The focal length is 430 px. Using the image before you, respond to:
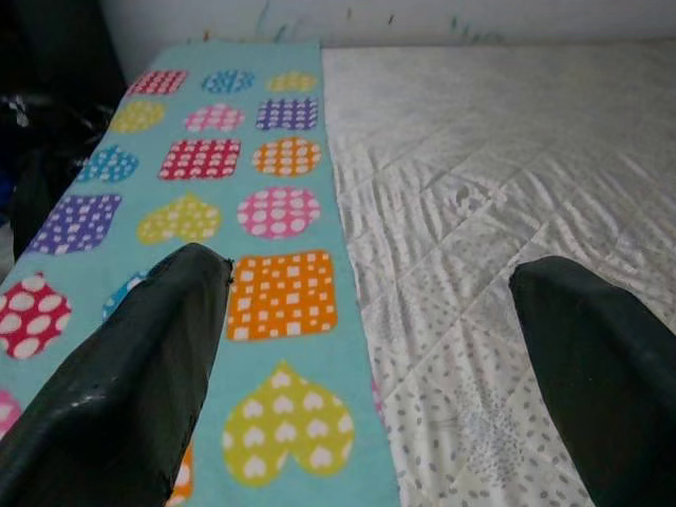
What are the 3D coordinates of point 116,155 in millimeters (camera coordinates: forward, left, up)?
(807, 421, 180)

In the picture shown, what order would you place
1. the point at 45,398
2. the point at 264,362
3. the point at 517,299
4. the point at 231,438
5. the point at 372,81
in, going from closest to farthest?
the point at 45,398 → the point at 517,299 → the point at 231,438 → the point at 264,362 → the point at 372,81

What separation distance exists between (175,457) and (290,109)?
934 mm

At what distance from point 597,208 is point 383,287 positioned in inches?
15.53

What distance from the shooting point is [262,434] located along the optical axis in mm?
431

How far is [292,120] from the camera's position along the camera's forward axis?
90.3 centimetres

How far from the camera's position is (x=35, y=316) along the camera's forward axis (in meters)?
0.540

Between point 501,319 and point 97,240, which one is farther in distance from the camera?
point 97,240

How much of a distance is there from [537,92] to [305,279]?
79.1 cm

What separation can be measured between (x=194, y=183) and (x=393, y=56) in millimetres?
722

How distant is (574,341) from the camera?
78mm

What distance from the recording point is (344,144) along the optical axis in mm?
844

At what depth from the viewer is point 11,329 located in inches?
20.58

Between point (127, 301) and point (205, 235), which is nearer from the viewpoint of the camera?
point (127, 301)

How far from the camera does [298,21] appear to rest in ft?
3.982

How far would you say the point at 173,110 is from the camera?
3.064 ft

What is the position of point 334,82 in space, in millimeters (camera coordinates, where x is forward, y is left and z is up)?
(1049, 13, 411)

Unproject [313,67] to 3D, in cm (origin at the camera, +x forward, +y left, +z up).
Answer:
(109.8, 6.8, 47.2)

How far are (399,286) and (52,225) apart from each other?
0.543 meters

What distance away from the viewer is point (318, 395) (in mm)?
461

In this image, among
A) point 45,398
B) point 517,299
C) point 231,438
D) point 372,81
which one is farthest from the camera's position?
point 372,81

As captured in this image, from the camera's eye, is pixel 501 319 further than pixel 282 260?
No

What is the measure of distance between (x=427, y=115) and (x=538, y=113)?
0.243 meters
